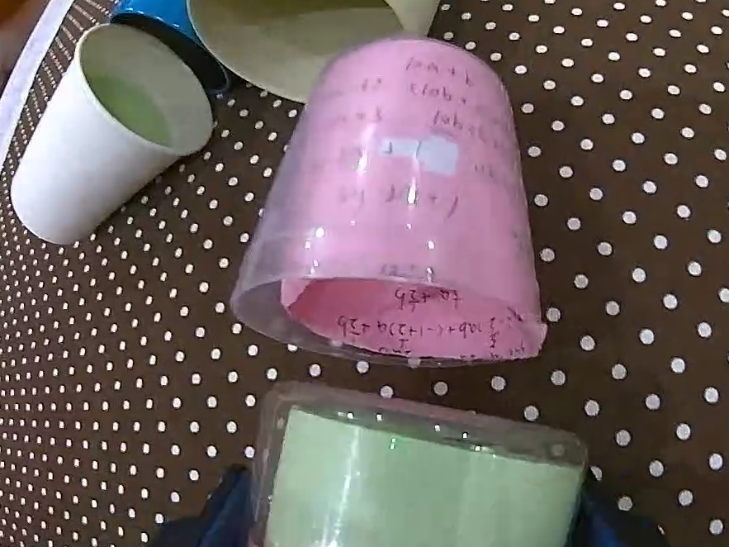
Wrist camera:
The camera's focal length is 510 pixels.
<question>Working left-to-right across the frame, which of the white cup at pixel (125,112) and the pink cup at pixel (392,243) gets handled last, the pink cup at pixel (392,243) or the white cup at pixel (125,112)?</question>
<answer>The pink cup</answer>
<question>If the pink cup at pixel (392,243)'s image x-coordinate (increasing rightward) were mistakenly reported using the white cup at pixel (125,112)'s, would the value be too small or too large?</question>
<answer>Too small</answer>
